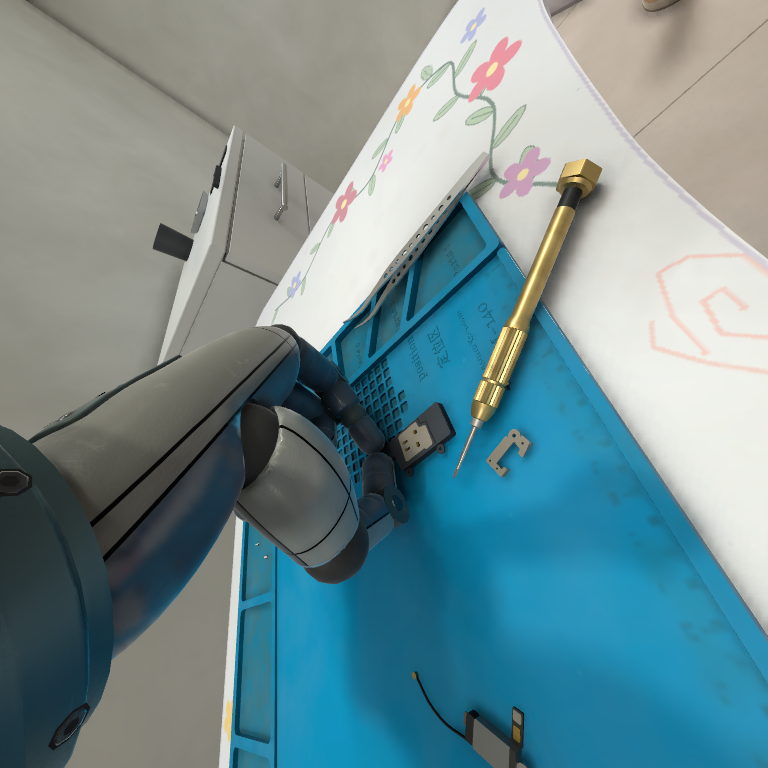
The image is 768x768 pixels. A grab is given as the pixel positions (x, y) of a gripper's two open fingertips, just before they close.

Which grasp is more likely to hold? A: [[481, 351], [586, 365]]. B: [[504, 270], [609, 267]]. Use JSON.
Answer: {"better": "B", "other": "blocked"}

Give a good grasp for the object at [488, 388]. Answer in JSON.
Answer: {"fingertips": [[502, 314], [574, 348]]}

